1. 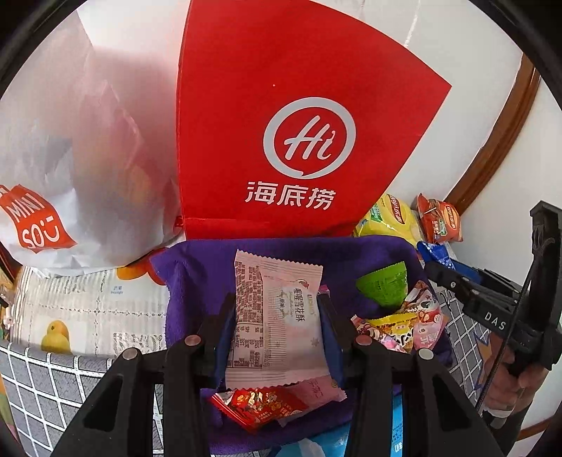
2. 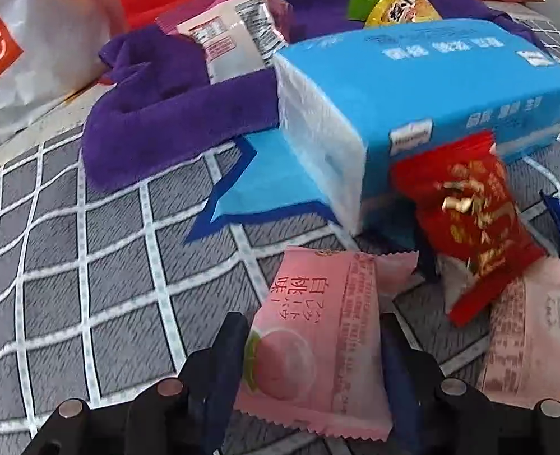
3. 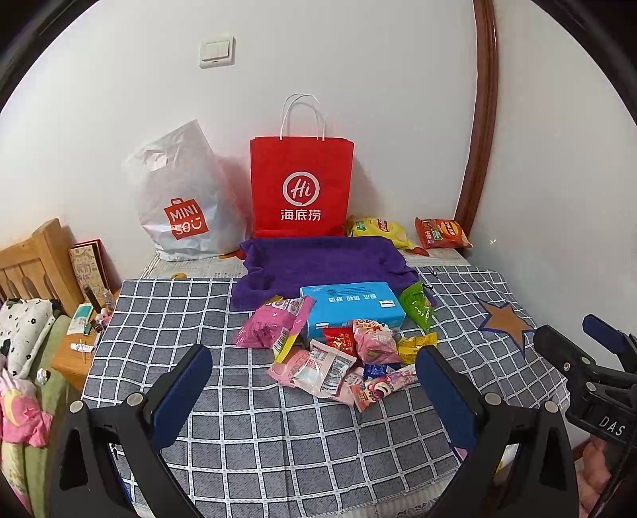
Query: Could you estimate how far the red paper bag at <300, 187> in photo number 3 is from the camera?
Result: ~53.3 cm
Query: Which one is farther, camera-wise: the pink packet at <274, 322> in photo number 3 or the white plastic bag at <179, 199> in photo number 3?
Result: The white plastic bag
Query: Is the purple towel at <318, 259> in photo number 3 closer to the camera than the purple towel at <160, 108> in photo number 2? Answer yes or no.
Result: No
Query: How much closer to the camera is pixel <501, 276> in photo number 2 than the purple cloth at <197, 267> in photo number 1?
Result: 10.0 cm
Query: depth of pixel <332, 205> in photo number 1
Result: ~23.7 cm
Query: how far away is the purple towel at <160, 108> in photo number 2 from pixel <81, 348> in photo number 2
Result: ~12.5 cm
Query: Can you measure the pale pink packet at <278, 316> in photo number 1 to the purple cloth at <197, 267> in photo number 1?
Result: ~14.3 cm
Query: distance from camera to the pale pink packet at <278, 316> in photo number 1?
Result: ~9.9 cm
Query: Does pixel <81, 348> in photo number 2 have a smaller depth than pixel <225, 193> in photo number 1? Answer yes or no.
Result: Yes
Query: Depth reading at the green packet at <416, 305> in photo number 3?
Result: ~41.9 cm
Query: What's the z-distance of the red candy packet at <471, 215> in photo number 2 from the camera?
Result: ~11.1 cm
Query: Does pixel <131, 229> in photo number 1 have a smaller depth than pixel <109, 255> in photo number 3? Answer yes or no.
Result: Yes
